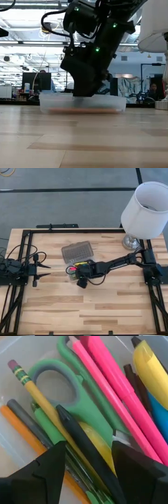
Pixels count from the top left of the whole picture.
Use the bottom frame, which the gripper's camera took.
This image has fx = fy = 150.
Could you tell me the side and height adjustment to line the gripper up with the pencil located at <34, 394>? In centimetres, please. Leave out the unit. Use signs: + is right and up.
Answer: -3.9, 3.5
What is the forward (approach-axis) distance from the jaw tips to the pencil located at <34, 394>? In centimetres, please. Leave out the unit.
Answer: 1.3
